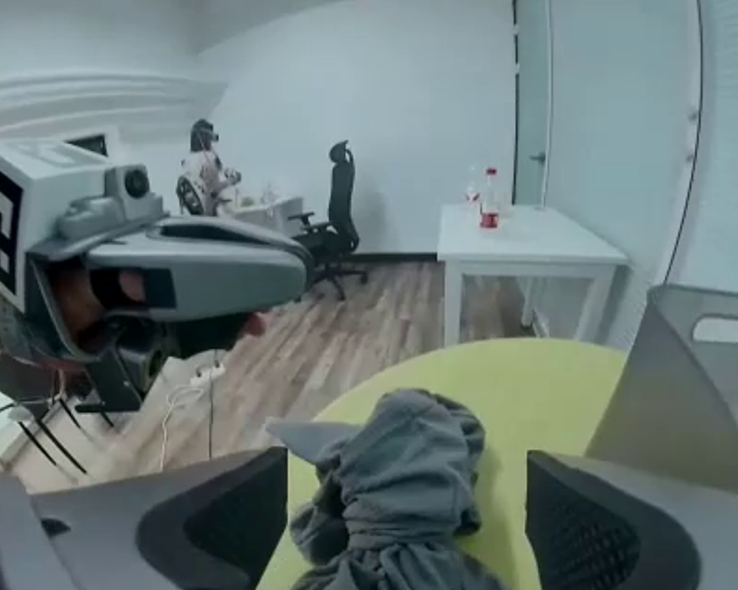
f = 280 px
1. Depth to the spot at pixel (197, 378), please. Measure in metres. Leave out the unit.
1.62
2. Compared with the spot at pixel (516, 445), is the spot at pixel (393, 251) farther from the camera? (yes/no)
yes
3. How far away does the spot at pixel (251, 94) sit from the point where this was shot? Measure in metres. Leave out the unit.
2.41
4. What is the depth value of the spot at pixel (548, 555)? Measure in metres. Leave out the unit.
0.05
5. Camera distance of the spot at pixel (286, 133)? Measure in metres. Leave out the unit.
2.53
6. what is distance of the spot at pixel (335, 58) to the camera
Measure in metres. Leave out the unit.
2.11
